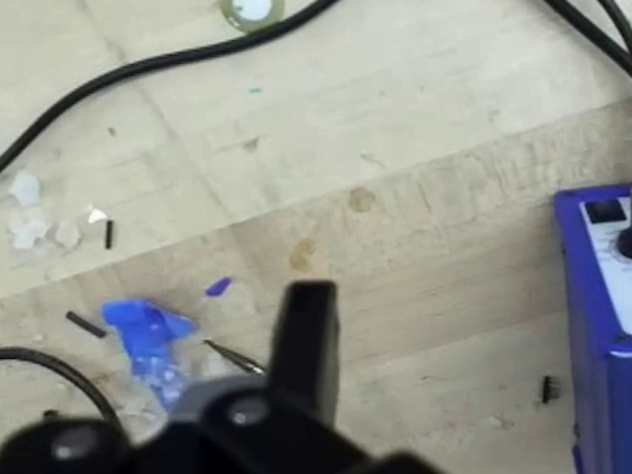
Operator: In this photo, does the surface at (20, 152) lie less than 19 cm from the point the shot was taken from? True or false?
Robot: false
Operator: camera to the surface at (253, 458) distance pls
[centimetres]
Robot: 10.8 cm
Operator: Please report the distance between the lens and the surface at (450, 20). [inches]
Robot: 16.2 in
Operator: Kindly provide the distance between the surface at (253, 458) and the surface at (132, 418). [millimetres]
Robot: 419 mm
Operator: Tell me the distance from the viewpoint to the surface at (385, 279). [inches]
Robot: 18.3 in
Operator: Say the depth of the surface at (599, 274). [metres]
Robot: 0.359 m
